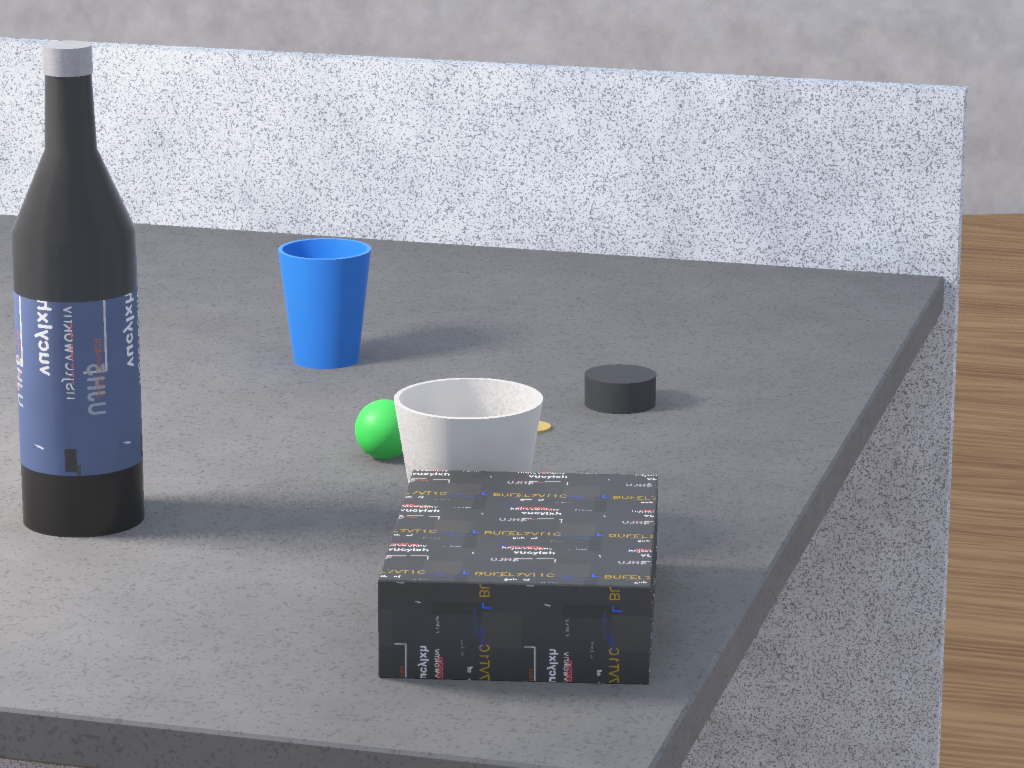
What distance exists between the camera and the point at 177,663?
1772 millimetres

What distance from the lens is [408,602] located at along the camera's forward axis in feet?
5.703

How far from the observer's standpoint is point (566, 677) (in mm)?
1744

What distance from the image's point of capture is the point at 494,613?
1.737 m

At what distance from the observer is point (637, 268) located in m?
2.659

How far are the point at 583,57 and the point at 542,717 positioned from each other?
154.67 inches

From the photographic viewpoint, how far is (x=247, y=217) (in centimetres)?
278.4

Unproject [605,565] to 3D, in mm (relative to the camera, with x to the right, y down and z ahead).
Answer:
(51, 100, 1760)

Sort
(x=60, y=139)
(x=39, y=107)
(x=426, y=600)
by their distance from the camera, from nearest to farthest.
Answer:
(x=426, y=600), (x=60, y=139), (x=39, y=107)

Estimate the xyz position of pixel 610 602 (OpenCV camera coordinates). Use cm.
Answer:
(5.3, 11.8, 173.1)

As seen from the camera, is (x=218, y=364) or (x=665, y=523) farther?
(x=218, y=364)

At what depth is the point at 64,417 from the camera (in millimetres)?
1960

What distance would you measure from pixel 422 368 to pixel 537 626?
643mm

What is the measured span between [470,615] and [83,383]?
13.65 inches

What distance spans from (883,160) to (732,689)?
48.8 cm

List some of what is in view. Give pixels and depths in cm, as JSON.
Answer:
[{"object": "ball", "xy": [379, 430], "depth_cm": 211.9}, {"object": "cap", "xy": [620, 389], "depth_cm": 224.1}]

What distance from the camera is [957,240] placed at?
2624 millimetres

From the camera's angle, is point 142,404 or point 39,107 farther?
point 39,107
